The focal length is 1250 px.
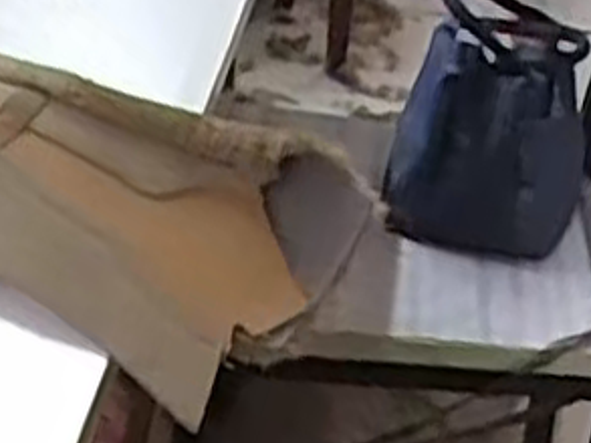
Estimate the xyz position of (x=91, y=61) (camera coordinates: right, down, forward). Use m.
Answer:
(-0.141, -0.111, 0.865)

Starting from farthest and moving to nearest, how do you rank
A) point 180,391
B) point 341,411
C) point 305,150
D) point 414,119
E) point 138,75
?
1. point 341,411
2. point 414,119
3. point 138,75
4. point 305,150
5. point 180,391

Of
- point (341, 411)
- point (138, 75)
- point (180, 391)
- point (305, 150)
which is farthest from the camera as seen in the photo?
point (341, 411)

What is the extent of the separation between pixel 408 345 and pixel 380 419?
0.367 m

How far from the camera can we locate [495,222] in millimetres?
1114

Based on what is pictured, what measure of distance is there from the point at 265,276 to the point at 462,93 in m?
0.594

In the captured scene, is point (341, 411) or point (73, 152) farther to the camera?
point (341, 411)

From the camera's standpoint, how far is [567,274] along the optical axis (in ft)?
3.672

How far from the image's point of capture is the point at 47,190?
1.854 ft

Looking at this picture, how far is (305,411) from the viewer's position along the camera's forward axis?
4.462ft

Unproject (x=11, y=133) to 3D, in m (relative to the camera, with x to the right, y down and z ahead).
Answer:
(-0.134, -0.041, 0.591)

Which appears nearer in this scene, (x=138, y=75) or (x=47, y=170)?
(x=47, y=170)

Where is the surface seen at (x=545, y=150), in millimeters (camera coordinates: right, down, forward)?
(218, -62, 1081)

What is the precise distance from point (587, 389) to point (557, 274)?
4.88 inches

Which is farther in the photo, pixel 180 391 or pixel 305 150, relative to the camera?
pixel 305 150

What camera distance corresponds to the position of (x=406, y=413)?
134.2 cm

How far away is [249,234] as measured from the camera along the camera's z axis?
560mm

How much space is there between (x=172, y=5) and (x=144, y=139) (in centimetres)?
35.3

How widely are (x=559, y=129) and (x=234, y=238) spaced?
2.019 feet

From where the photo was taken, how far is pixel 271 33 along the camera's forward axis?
7.691ft

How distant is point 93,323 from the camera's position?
0.521 m

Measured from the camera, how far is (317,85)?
2258 mm

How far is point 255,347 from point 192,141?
0.107 metres
